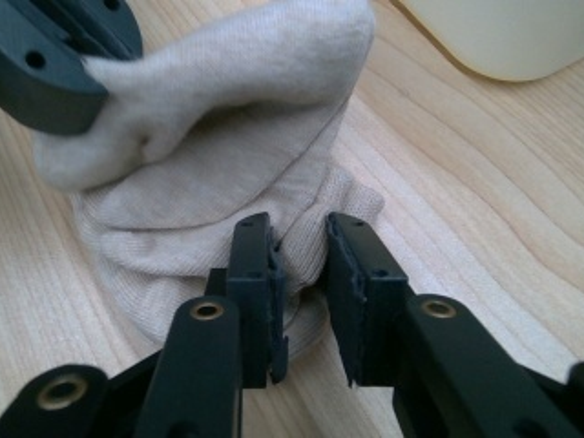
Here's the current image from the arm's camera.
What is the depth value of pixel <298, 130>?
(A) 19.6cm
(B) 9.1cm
B
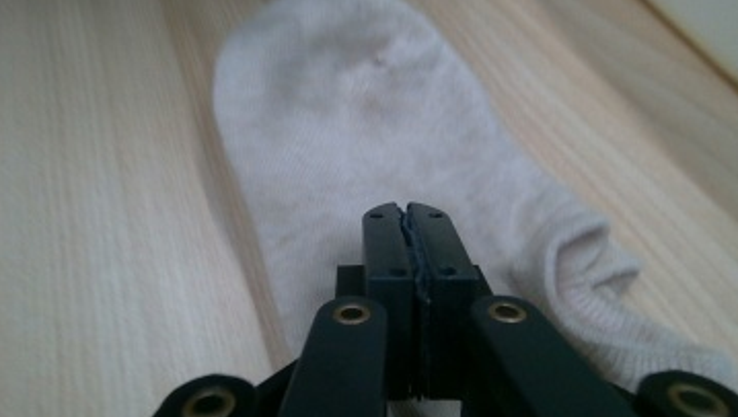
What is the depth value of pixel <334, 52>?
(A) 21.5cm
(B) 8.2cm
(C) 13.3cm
C
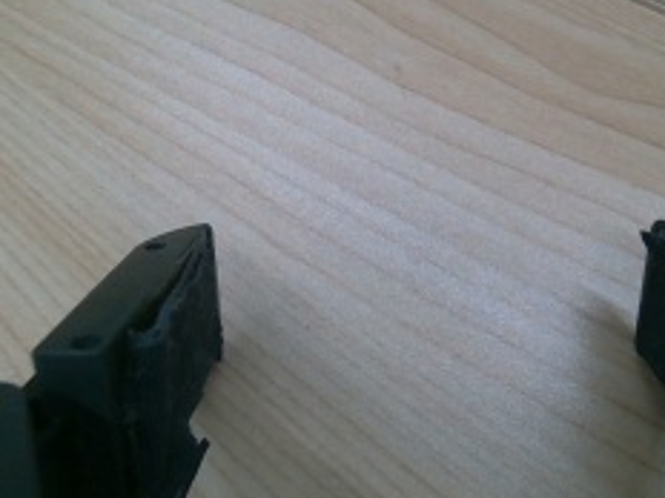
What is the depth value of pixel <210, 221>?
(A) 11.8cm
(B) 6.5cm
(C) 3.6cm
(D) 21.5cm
A
